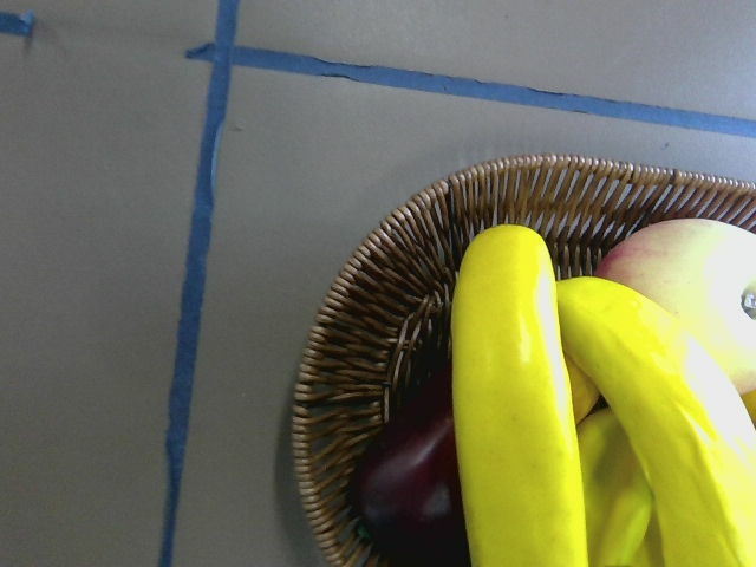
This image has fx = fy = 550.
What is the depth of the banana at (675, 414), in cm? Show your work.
True span ≈ 4.1 cm
Edges: (629, 436), (734, 387)
Apparent span = sqrt((734 - 629)^2 + (436 - 387)^2) = 116 px
Distance from the camera = focal length * true span / apparent span = 550 * 4.1 / 116 = 19.4 cm
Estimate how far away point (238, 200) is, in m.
0.267
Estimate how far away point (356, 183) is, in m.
0.276
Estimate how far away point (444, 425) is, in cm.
21.3
